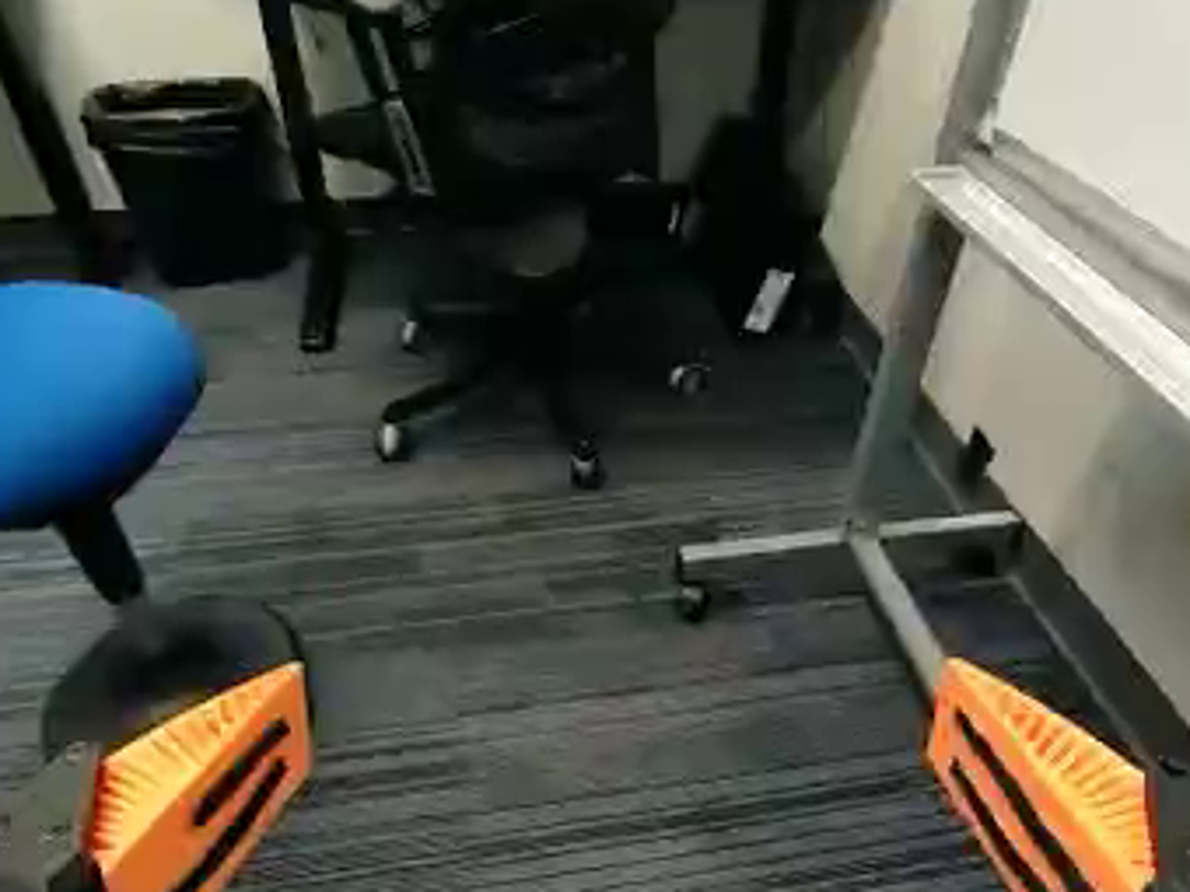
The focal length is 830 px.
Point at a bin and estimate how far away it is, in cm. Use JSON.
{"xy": [187, 148], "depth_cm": 183.1}
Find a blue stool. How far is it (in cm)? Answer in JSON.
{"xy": [5, 407], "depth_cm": 68.9}
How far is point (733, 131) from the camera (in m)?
2.151
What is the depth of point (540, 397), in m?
1.734
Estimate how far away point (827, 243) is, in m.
1.964
